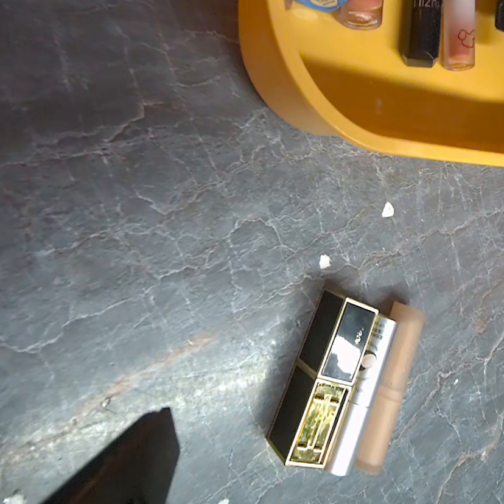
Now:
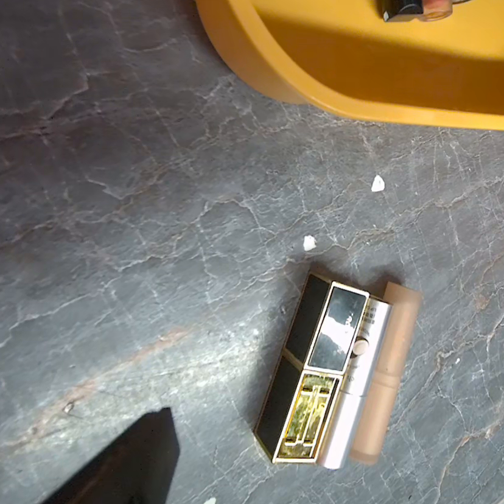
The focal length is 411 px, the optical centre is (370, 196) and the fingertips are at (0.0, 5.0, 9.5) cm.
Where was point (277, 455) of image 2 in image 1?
[290, 458]
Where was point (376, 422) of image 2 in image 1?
[380, 434]
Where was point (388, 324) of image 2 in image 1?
[394, 340]
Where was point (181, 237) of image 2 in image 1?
[213, 251]
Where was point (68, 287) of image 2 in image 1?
[114, 291]
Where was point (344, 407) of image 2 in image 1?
[352, 417]
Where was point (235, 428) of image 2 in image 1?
[250, 433]
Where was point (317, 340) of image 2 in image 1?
[330, 352]
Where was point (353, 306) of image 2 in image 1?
[364, 321]
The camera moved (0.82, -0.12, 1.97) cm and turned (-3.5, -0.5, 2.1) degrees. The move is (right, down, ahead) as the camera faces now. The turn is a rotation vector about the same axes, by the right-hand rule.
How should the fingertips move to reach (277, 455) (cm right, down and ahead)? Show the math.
Same point in image 1: (290, 458)
Lens distortion: small
Without the rotation = (290, 458) rotated by (3.5, 0.5, -2.1) degrees = (305, 426)
Disparity in y = 426 - 455 = -29 px
Pixels from centre = 426 - 196 = 230 px
Depth = (focal length * move down - pixels from centre * move ahead) / disparity = (411 * (-0.12) - 230 * 1.97) / (-29) = (-49.32 - 453.1) / (-29) = -502.42 / (-29) = 17.3 cm
Right of the camera ~ -3.9 cm
Down from the camera ~ 10.2 cm
From the fingertips = (right, down, depth) - fingertips = (-3.9, 10.2, 17.3) - (0.0, 5.0, 9.5) = (-3.9, 5.2, 7.8) cm
Between the fingers? no
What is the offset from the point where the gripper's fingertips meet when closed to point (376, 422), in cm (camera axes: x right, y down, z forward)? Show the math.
Same point in image 1: (380, 434)
Lens distortion: small
Without the rotation = (380, 434) rotated by (3.5, 0.5, -2.1) degrees = (391, 401)
Disparity in y = 401 - 422 = -21 px
Pixels from centre = 401 - 196 = 205 px
Depth = (focal length * move down - pixels from centre * move ahead) / disparity = (411 * (-0.12) - 205 * 1.97) / (-21) = (-49.32 - 403.85) / (-21) = -453.17 / (-21) = 21.6 cm
Right of the camera ~ 0.3 cm
Down from the camera ~ 11.1 cm
From the fingertips = (right, down, depth) - fingertips = (0.3, 11.1, 21.6) - (0.0, 5.0, 9.5) = (0.3, 6.1, 12.1) cm
Between the fingers? no
